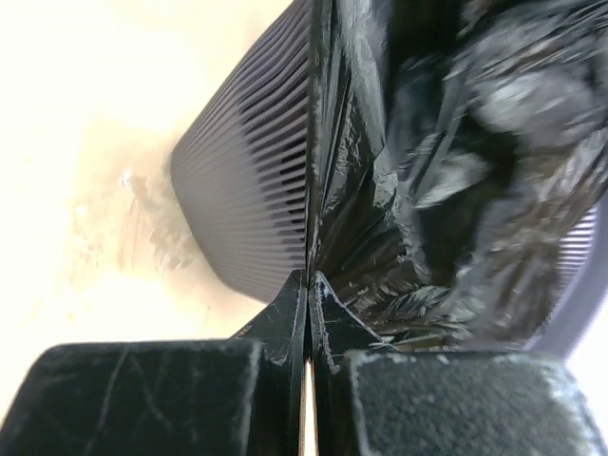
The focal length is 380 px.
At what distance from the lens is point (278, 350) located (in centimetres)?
7.3

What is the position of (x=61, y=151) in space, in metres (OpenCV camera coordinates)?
(-0.221, -0.073, 0.326)

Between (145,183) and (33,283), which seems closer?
(33,283)

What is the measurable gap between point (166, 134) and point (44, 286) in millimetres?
178

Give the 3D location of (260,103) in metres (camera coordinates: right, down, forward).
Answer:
(-0.027, -0.070, 0.199)

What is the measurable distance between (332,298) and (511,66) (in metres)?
0.151

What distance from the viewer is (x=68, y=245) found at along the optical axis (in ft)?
1.072

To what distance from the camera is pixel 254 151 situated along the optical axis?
0.219m

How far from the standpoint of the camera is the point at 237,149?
23.4 cm

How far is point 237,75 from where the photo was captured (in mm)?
221

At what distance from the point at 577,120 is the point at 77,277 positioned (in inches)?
15.21

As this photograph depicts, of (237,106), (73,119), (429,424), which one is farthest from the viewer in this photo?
(73,119)

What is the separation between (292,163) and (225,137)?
0.246ft

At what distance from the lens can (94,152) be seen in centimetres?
34.1

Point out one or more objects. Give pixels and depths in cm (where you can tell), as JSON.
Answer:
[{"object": "bin", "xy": [257, 171], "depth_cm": 22.4}, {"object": "bag", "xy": [446, 142]}]

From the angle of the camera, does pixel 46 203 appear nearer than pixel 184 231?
Yes

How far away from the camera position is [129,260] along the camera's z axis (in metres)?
0.353

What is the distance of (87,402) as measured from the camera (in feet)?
0.100
